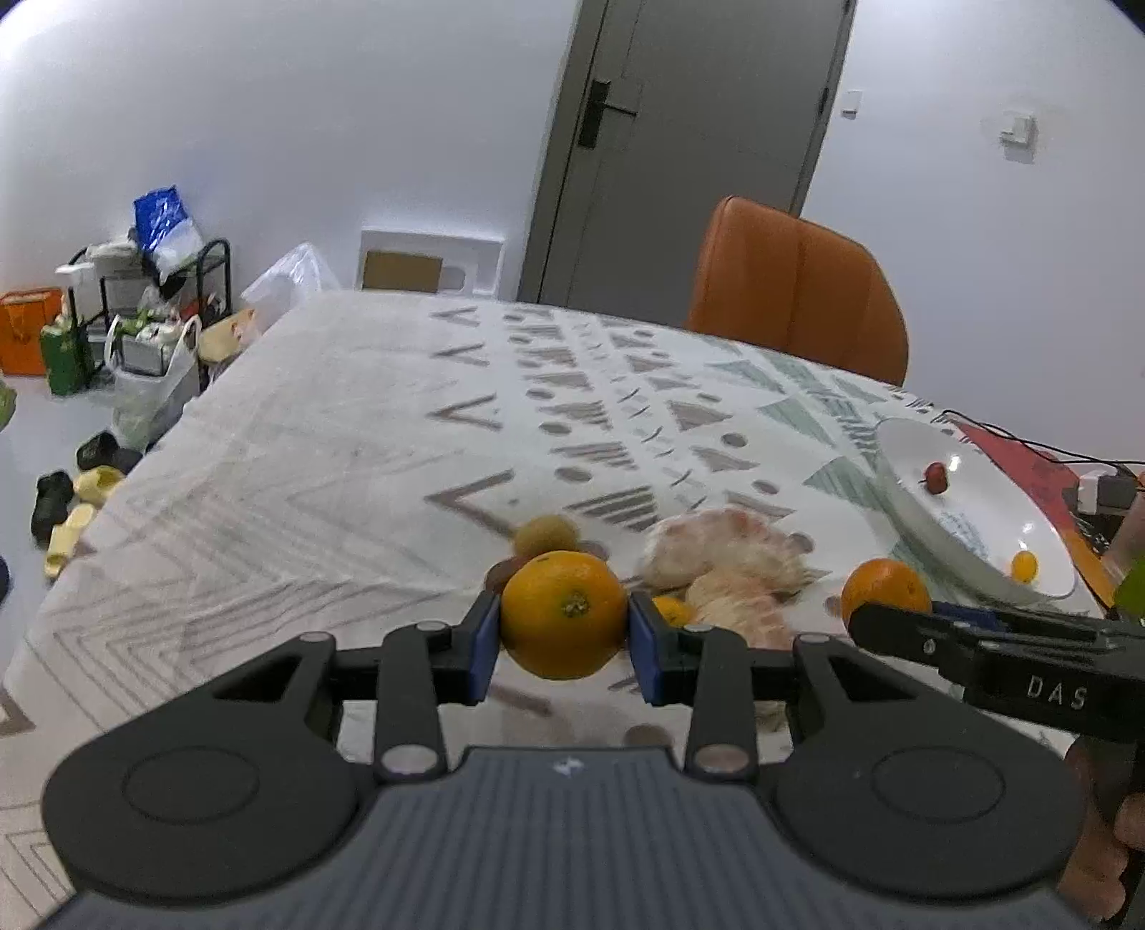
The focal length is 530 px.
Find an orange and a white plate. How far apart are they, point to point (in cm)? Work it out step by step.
Orange: pixel (562, 605), depth ≈ 12.8 cm
White plate: pixel (984, 518), depth ≈ 34.8 cm
Offset across the image ≈ 35.4 cm
Depth offset = 34.8 - 12.8 = 22.0 cm
Distance = √(offset across the image² + depth offset²) = √(35.4² + 22.0²) = 41.7 cm
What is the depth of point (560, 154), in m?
1.407
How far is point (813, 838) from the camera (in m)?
0.043
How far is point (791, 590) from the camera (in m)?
0.239
